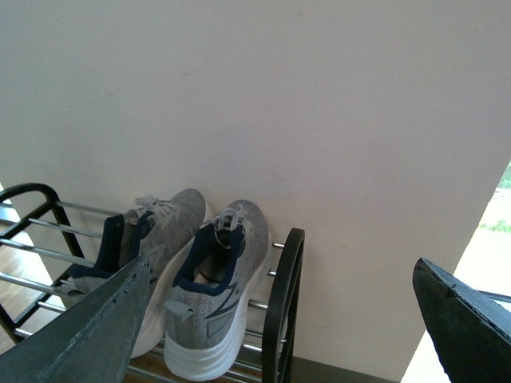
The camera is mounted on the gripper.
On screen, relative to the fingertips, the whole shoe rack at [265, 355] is lower.
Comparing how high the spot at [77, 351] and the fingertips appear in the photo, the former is lower.
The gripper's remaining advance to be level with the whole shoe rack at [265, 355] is 14.1 centimeters.
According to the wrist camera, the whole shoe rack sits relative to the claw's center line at 26.4 centimeters down.
